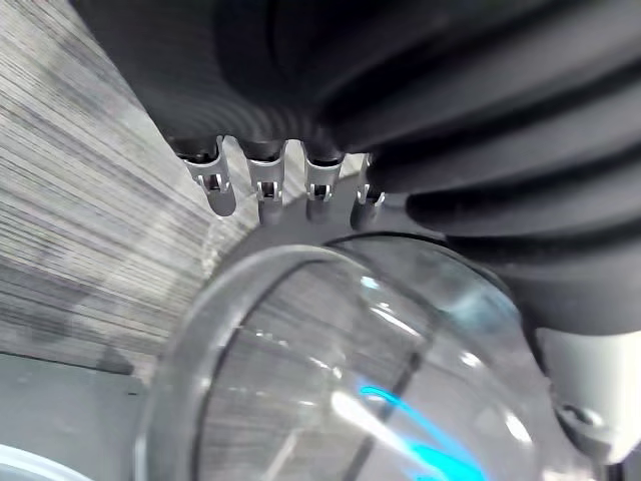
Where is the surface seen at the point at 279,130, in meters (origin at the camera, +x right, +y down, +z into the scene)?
(-0.014, -0.035, 0.089)

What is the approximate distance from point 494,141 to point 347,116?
0.03 m

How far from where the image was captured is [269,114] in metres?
0.08

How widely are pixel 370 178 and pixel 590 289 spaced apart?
0.06m

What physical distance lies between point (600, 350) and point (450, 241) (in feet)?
0.20

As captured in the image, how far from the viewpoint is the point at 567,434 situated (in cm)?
12.2

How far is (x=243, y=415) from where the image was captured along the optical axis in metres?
0.27

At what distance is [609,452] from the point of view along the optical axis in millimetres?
109

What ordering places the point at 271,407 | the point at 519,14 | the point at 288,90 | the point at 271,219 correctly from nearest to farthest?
the point at 519,14
the point at 288,90
the point at 271,219
the point at 271,407

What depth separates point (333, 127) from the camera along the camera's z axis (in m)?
0.07

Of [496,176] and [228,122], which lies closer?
[496,176]

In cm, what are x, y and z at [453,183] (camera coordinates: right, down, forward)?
(2.7, -1.4, 6.6)

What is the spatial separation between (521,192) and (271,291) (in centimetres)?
26.2

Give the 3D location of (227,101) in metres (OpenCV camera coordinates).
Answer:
(-0.026, -0.038, 0.078)

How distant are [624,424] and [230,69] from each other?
16.7cm

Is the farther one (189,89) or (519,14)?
(189,89)

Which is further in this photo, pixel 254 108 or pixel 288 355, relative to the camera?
pixel 288 355

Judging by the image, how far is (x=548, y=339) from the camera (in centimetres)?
10.6

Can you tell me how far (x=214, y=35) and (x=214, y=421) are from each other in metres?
0.28

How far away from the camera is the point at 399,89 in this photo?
5.4cm

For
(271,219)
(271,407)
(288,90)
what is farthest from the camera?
(271,407)

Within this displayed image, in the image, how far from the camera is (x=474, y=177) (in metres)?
0.06

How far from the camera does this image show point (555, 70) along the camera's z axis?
4.6 centimetres
